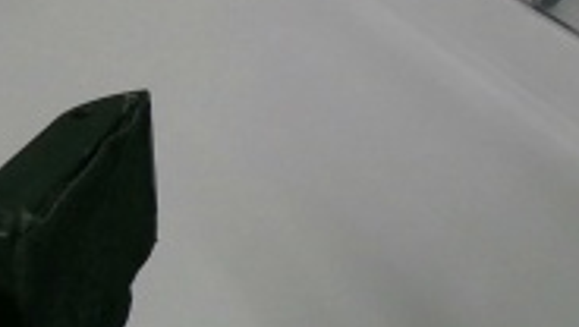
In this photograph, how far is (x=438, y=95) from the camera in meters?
0.235

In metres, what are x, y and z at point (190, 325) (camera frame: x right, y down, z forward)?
(-0.029, 0.047, 0.211)

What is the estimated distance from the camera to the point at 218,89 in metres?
0.259

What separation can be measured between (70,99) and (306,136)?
0.323ft

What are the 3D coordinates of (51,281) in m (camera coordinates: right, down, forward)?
(-0.023, 0.011, 0.071)

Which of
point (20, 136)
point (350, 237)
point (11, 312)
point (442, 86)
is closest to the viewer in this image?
point (11, 312)

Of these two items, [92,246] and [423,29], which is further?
[423,29]

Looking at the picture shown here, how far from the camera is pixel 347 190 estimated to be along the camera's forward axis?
223 millimetres

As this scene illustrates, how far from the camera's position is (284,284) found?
21.1 cm

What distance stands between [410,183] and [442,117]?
28 mm

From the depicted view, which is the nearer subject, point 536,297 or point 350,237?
point 536,297

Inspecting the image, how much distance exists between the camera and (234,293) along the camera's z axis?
0.699 feet

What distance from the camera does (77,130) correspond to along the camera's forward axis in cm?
8.4

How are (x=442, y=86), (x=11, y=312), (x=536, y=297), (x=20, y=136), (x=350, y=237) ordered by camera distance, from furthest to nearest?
(x=20, y=136) > (x=442, y=86) > (x=350, y=237) > (x=536, y=297) > (x=11, y=312)

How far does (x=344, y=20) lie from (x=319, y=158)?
0.065m

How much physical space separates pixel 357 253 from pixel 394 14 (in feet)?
0.330

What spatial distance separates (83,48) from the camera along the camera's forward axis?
0.287m

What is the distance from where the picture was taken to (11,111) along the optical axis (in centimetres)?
27.6

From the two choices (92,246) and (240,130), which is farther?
(240,130)

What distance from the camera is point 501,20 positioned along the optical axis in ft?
0.815

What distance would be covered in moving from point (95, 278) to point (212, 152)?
6.49 inches

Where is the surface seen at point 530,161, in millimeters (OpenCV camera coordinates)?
(77, 0, 215)
